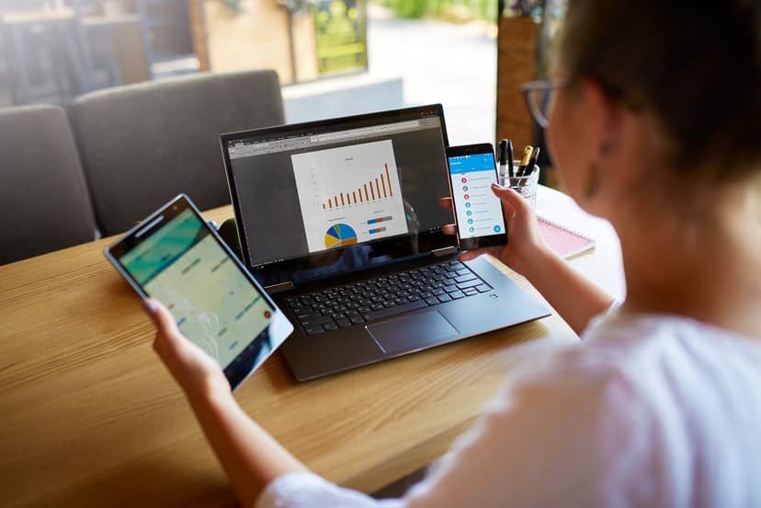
Can you estimate how far the laptop at pixel (361, 239) is from the spiral notebook at pixel (563, 239)? Report lengths in meters.
About 0.32 m, straight-line.
Tell me: the eyeglasses at pixel (540, 98) or the keyboard key at pixel (393, 310), which is nearer the camera?
The eyeglasses is the nearer one.
If I'm looking through this camera, how far away is the spiral notebook at pixel (563, 239)? Report lengths in meters.
Its depth is about 1.54 m.
I'd like the distance from the camera to the laptop at pixel (361, 239). Report lengths in meters.
Its depth is about 1.42 m.
